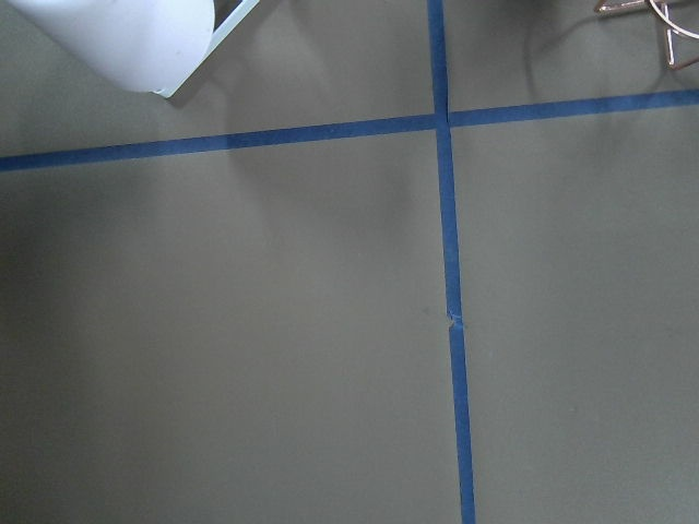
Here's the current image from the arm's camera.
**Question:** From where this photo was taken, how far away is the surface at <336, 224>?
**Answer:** 34.9 centimeters

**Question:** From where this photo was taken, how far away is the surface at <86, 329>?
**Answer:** 36.9 centimeters

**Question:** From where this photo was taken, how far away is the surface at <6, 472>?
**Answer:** 38.6 centimeters

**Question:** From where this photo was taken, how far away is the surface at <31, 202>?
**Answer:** 36.0 centimeters

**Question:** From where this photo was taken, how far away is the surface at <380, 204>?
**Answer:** 34.5 centimeters

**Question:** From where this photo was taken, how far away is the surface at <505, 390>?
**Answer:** 35.5 centimeters

